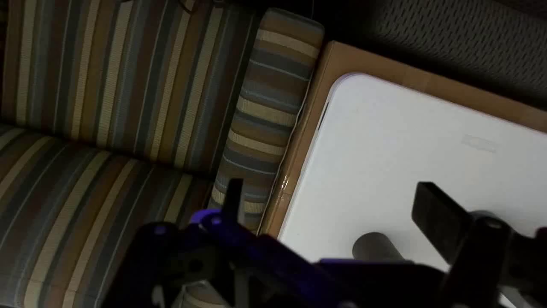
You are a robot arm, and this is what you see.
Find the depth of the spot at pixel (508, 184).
The depth is 63.0 cm.
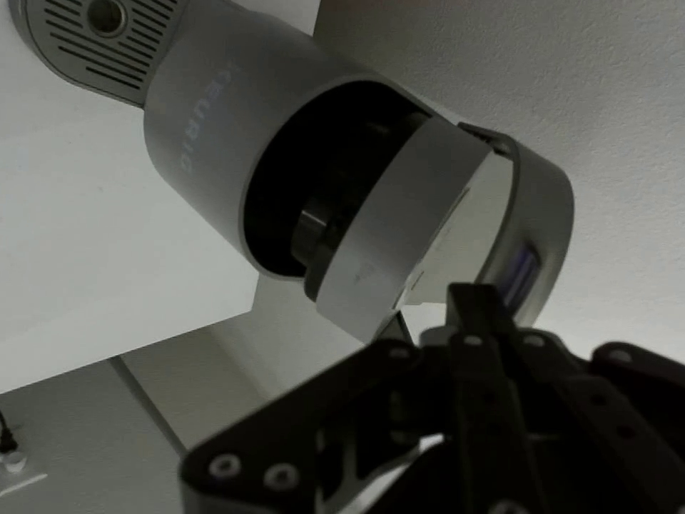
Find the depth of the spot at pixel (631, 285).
The depth is 57.2 cm.
